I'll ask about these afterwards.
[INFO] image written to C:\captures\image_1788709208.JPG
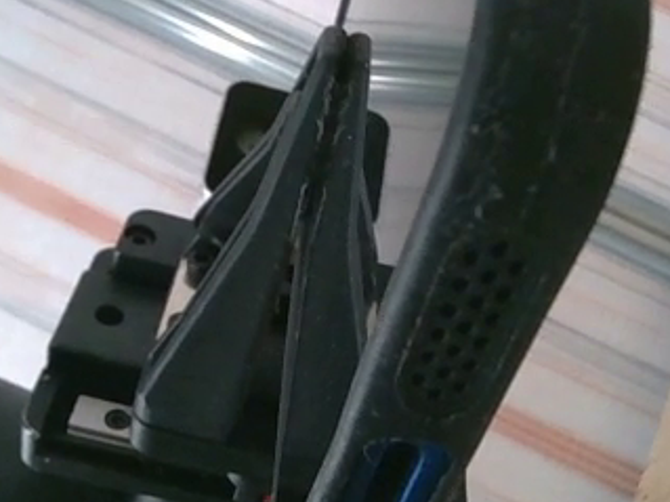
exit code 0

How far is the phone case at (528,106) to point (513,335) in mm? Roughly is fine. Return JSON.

{"estimate_mm": 18}

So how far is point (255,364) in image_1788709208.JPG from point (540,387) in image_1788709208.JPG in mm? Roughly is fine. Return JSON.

{"estimate_mm": 733}

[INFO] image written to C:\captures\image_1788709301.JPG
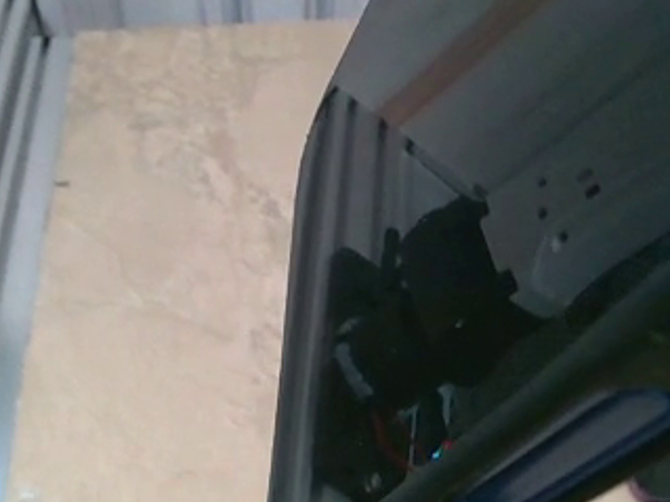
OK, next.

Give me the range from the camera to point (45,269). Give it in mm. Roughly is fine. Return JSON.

{"estimate_mm": 488}

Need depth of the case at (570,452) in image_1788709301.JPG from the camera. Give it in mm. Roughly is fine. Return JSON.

{"estimate_mm": 60}

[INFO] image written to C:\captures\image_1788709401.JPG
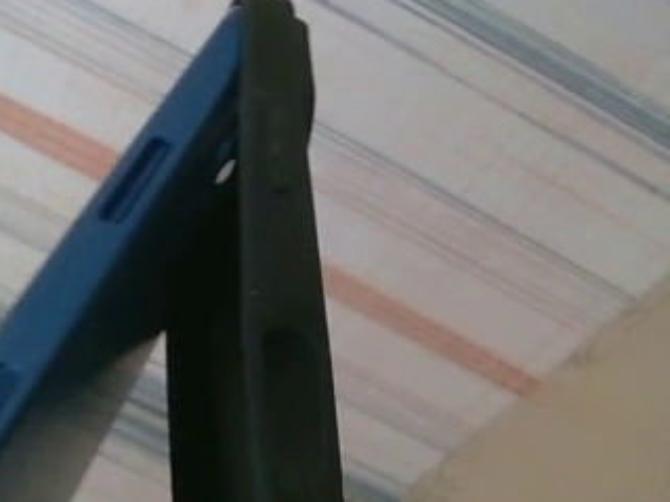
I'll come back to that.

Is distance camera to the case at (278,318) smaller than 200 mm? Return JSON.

{"estimate": true}

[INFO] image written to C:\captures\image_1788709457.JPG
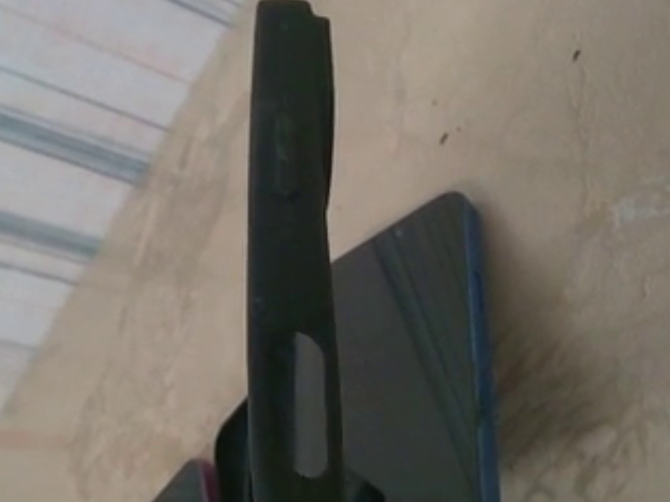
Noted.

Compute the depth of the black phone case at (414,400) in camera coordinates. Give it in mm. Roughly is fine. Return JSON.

{"estimate_mm": 244}

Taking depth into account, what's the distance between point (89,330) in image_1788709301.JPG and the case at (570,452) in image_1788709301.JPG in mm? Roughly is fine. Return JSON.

{"estimate_mm": 426}

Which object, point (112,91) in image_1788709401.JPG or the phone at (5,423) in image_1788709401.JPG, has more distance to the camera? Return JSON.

{"estimate": "point (112,91) in image_1788709401.JPG"}

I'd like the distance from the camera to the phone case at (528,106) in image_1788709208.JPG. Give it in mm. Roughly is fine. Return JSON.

{"estimate_mm": 54}

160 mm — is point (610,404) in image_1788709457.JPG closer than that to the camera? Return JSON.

{"estimate": false}

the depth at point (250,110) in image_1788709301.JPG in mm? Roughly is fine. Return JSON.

{"estimate_mm": 606}

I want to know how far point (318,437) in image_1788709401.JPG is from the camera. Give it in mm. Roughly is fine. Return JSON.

{"estimate_mm": 82}

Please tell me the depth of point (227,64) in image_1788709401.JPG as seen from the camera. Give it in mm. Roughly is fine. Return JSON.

{"estimate_mm": 140}

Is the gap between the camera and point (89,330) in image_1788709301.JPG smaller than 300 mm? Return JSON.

{"estimate": false}

